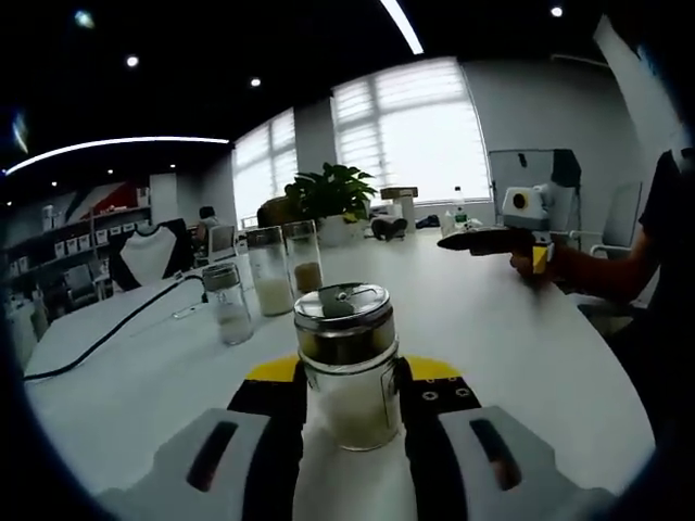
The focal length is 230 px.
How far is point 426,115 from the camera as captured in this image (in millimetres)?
2063

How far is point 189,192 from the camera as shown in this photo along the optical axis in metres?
4.011

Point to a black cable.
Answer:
(104, 338)

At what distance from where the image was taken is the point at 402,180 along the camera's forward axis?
2.380 m

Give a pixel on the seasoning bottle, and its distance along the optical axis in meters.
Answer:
(348,369), 0.082 meters

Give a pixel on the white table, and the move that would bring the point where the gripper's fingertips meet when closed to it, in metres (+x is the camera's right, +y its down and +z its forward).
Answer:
[510,348], offset (0.138, 0.028, 0.029)

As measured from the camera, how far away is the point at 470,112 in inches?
72.02

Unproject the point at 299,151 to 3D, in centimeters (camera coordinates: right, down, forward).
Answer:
(-77.2, -149.5, 285.9)

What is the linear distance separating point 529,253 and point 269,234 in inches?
14.29

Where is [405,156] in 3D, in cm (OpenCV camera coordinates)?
(55.7, -112.4, 229.3)

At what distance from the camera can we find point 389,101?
7.202 ft

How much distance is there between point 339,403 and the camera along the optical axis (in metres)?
0.087

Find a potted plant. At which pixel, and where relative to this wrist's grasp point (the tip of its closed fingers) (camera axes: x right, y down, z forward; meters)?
[329,195], offset (-0.104, -0.316, 0.807)

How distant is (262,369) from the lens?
9.0 centimetres

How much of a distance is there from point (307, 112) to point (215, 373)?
130.92 inches

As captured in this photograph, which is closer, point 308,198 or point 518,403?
point 518,403

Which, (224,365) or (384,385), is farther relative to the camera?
(224,365)

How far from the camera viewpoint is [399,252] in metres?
0.660

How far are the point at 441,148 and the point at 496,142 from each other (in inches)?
24.22

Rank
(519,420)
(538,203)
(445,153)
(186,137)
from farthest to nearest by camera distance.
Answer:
(186,137) → (445,153) → (538,203) → (519,420)
